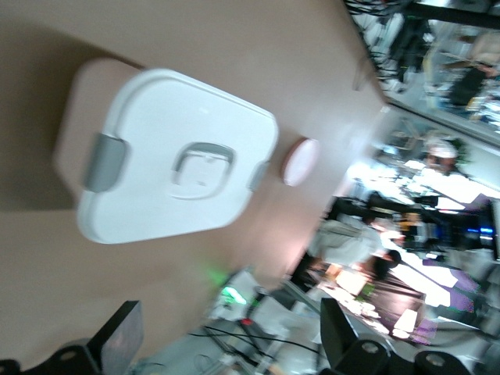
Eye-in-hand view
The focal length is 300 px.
- 9 inches wide hole, the box pass or not
- No
- Could you work out the distance between the pink plate seen at x=301, y=159 and the box seen at x=172, y=164? In inches, please. Reply in plain English.
- Roughly 28.2 inches.
- Which object lies further away from the lens, the pink plate or the box? Reply in plain English.
- That would be the pink plate.
